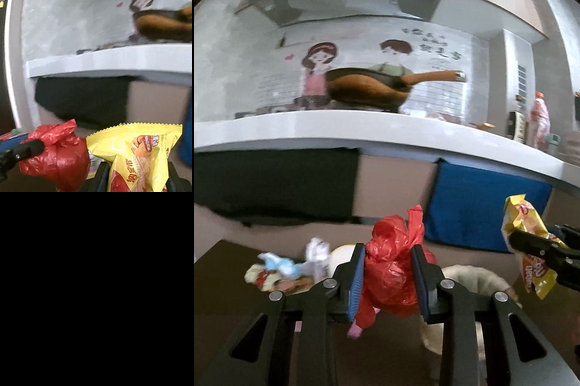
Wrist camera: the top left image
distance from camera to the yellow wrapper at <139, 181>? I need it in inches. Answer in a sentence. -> The z-distance from the camera to the yellow wrapper at <139, 181> is 3.5 inches.
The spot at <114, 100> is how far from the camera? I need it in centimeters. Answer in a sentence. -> From where the picture was taken, the spot at <114, 100> is about 41.2 centimeters away.
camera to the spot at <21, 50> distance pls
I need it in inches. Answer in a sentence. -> From where the picture was taken, the spot at <21, 50> is about 36.1 inches away.
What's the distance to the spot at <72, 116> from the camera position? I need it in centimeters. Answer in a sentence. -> The spot at <72, 116> is at a depth of 58.8 centimeters.
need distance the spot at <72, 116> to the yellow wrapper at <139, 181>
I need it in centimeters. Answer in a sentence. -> The spot at <72, 116> and the yellow wrapper at <139, 181> sit about 51.3 centimeters from each other.
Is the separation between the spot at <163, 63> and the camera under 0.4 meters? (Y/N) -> Y
